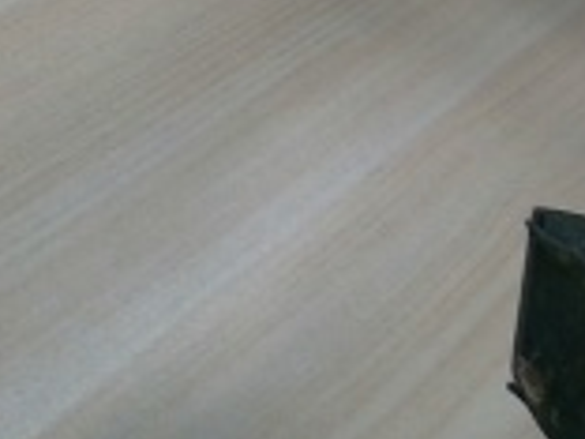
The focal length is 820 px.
The range from the camera to the spot at pixel (x=316, y=253) is 157 mm.
From the lens, the spot at pixel (x=474, y=320) is about 157 mm away.
The Euclidean distance from the spot at pixel (x=489, y=73) to the spot at pixel (x=84, y=287) measures 108 mm.
The distance from the camera to the spot at pixel (x=110, y=354) is 137 mm.
The spot at pixel (x=84, y=287) lies at roughly 142 mm from the camera.
Ranking the spot at pixel (x=208, y=257) and the spot at pixel (x=489, y=73) by depth, the farther comes out as the spot at pixel (x=489, y=73).
The distance between the camera and the spot at pixel (x=39, y=196) comes out to 150 mm.
